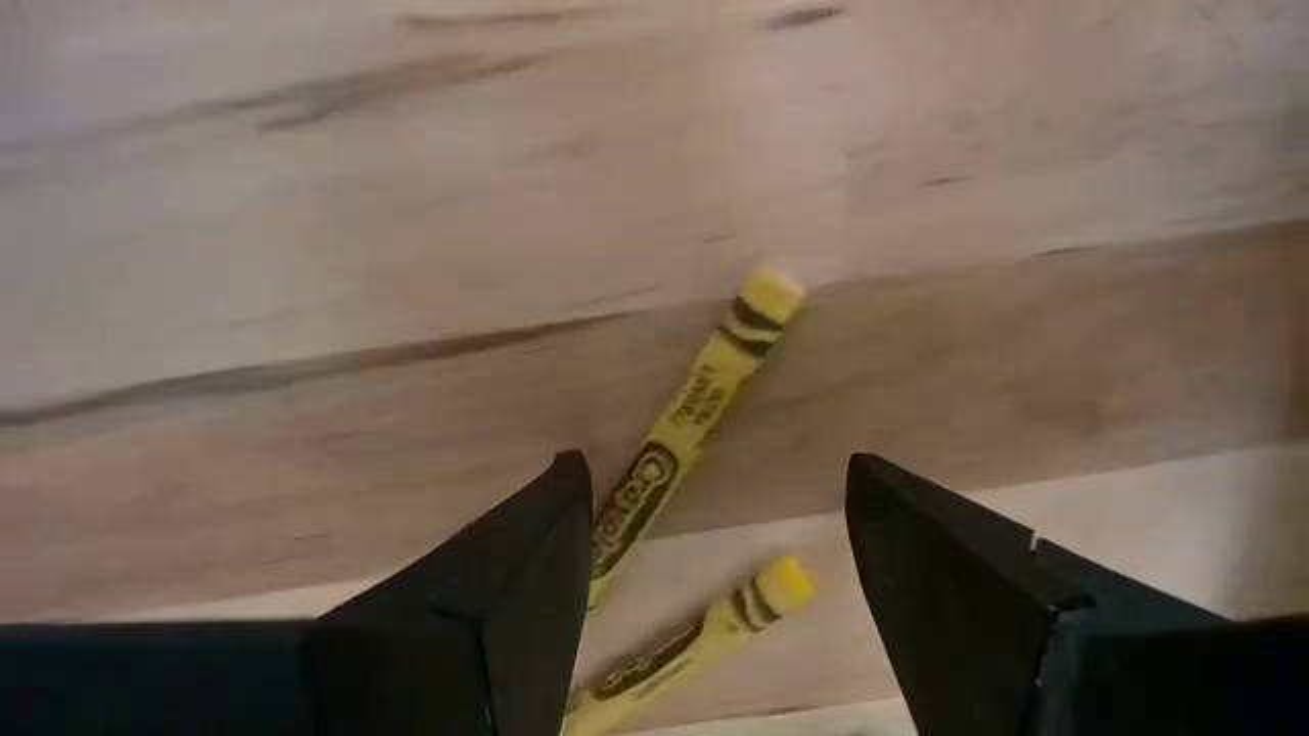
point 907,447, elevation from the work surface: 0.0 centimeters.
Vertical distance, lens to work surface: 9.6 centimeters.
